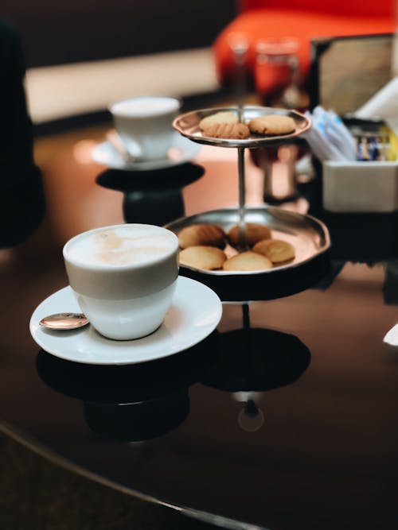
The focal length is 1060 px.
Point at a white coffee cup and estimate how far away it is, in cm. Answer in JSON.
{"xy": [123, 277], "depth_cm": 83.9}
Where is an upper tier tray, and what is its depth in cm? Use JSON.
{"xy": [246, 115], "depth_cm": 108.7}
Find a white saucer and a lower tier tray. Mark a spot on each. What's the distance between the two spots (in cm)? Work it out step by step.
White saucer: pixel (157, 345), depth: about 86.0 cm
Lower tier tray: pixel (277, 276), depth: about 99.5 cm
Offset across the image: about 12.1 cm
Depth offset = 99.5 - 86.0 = 13.5 cm
Distance = sqrt(offset across the image^2 + depth offset^2) = sqrt(12.1^2 + 13.5^2) = 18.1 cm
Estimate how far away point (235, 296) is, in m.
0.971
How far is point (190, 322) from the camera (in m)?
0.884
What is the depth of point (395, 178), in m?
1.134
